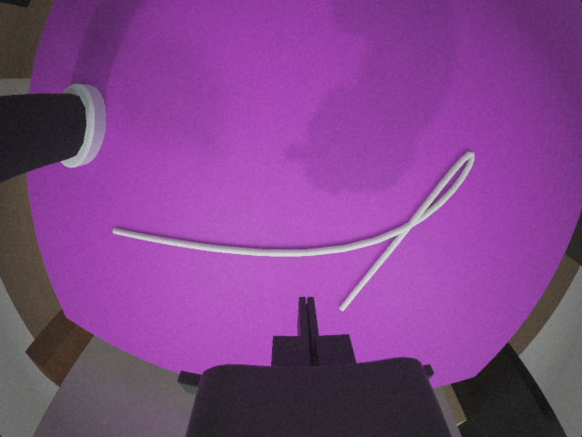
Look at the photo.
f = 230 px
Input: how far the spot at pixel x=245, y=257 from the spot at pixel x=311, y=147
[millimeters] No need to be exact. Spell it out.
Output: one hundred sixteen millimetres
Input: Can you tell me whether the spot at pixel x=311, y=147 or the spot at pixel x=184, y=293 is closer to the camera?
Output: the spot at pixel x=311, y=147
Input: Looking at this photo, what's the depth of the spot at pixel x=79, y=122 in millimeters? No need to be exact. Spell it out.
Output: one hundred twenty-nine millimetres
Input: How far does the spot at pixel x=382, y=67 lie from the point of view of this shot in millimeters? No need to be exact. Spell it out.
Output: one hundred forty-seven millimetres
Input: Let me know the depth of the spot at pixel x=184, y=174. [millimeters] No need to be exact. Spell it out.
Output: one hundred eighty millimetres
